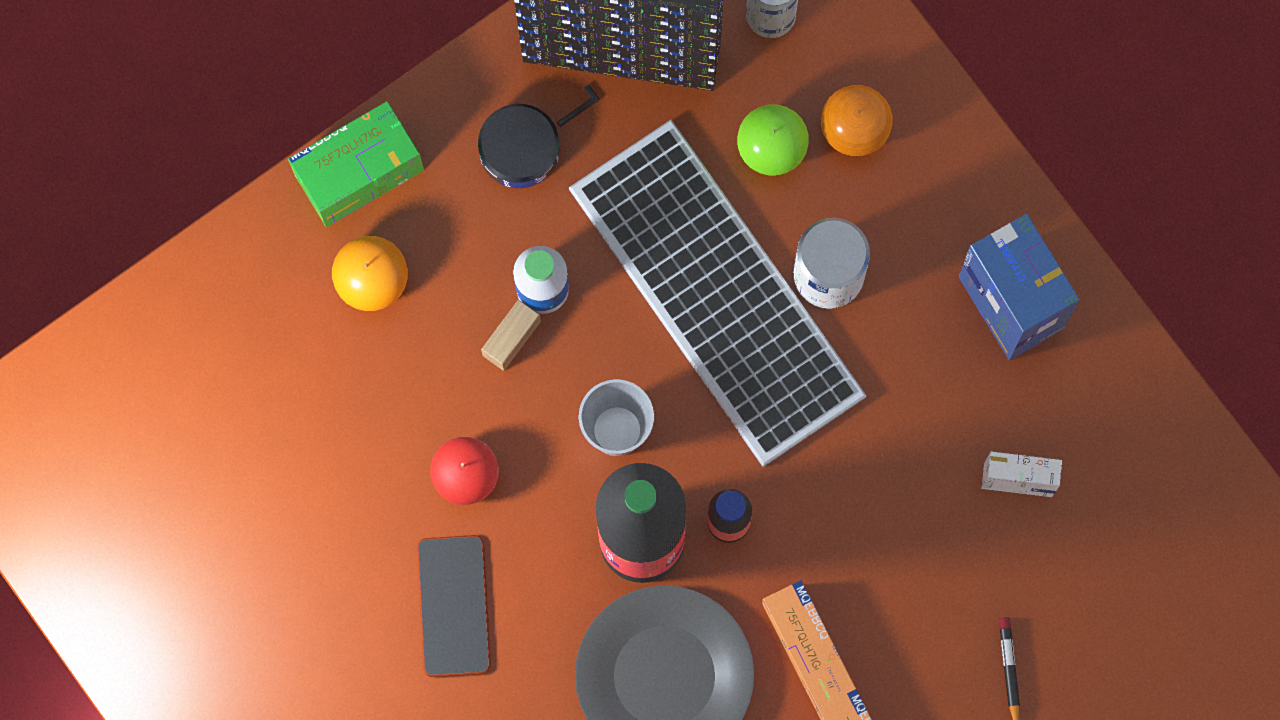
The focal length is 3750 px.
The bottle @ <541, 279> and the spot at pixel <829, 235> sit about 0.30 m from each other.
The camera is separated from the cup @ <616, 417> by 3.89 m.
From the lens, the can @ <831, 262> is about 3.81 m away.
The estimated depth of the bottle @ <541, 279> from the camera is 3.81 m.
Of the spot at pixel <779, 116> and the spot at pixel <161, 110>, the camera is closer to the spot at pixel <779, 116>.
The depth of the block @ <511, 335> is 3.87 m.
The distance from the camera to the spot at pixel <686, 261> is 3.91 m.
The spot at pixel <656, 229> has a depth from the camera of 3.91 m.
